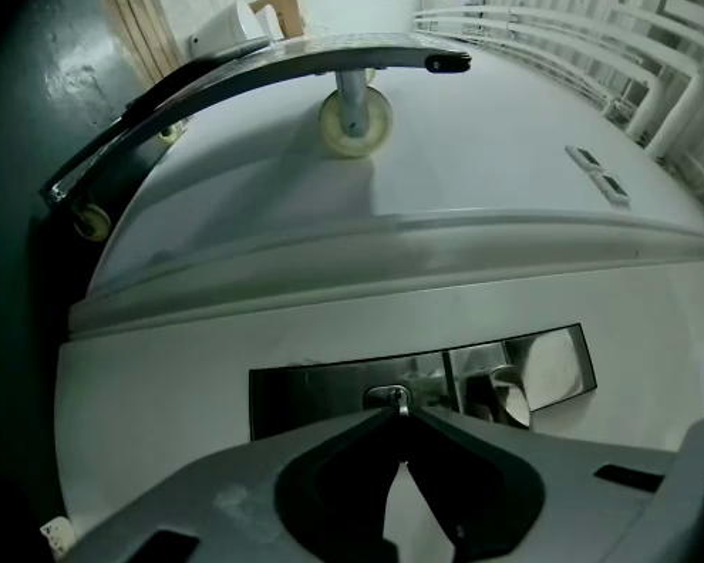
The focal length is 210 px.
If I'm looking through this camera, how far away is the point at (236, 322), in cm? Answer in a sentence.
Along the camera's viewing axis, the point at (236, 322) is 22.0 centimeters out.
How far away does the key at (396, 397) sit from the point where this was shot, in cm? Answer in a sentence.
The camera is separated from the key at (396, 397) by 14.6 centimeters.
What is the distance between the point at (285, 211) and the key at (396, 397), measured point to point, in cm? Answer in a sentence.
As the crow flies, the point at (285, 211) to the key at (396, 397) is 30.6 centimeters.
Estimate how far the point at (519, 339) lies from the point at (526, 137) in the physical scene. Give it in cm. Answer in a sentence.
From the point at (526, 137) to the point at (519, 339) it is 51.4 centimeters.
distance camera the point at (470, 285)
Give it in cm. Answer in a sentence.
The depth of the point at (470, 285) is 18.2 centimeters.
